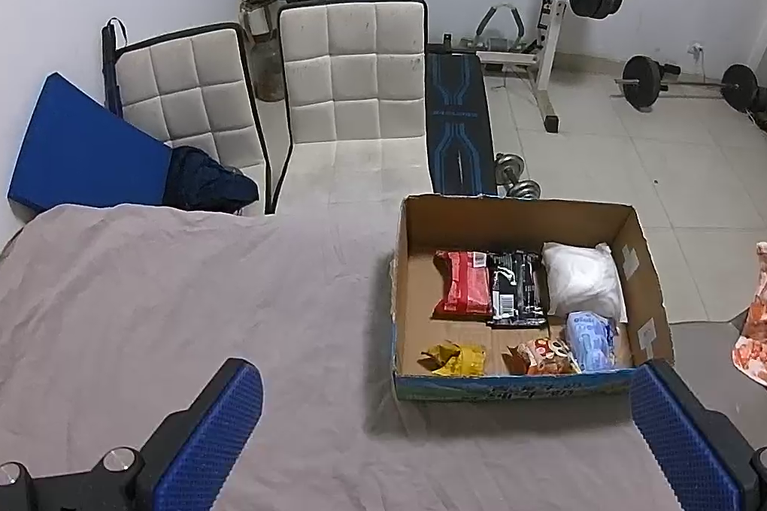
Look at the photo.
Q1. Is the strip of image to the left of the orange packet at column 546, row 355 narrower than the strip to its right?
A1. no

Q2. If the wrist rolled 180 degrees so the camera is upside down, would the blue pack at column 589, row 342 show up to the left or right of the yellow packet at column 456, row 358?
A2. left

